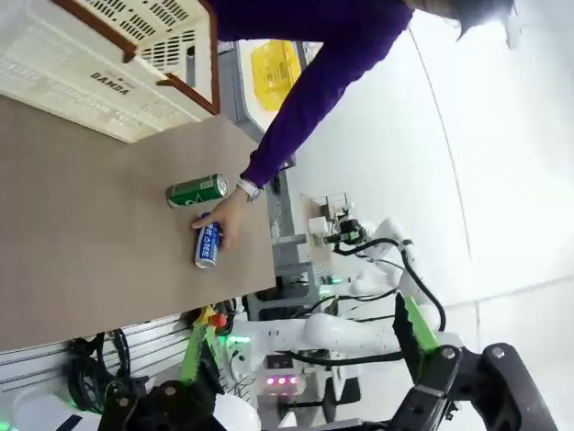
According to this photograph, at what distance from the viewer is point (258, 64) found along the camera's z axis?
4.857ft

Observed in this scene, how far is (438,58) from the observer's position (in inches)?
149.93

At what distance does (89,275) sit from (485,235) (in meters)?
4.188

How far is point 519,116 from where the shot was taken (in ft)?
11.170

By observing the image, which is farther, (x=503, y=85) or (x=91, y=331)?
(x=503, y=85)

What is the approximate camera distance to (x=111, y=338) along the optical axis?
62.9 centimetres

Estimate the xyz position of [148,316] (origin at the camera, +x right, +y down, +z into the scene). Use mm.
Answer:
(-266, 192, 580)

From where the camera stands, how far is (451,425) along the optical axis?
2.961 metres

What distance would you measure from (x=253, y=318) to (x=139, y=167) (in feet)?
8.175

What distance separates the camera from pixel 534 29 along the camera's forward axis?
10.533ft

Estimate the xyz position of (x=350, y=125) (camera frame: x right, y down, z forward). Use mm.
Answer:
(843, -1202, 4283)

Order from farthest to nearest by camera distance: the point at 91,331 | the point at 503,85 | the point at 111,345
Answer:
1. the point at 503,85
2. the point at 111,345
3. the point at 91,331

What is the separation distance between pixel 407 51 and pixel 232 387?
4.475 m

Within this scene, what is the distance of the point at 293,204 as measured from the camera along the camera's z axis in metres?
4.588

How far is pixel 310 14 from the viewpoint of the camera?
0.763 m

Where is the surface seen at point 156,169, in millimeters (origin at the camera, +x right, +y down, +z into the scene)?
(-284, -101, 683)

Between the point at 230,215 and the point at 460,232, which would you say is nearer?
the point at 230,215

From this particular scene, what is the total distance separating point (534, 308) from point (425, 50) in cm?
369.7

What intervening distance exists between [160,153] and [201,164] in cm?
18.8

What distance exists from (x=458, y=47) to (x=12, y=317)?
16.226 feet

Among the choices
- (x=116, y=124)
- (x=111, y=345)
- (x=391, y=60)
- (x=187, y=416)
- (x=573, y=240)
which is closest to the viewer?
(x=187, y=416)

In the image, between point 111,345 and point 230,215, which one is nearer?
point 111,345

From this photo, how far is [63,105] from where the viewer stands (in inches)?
16.00
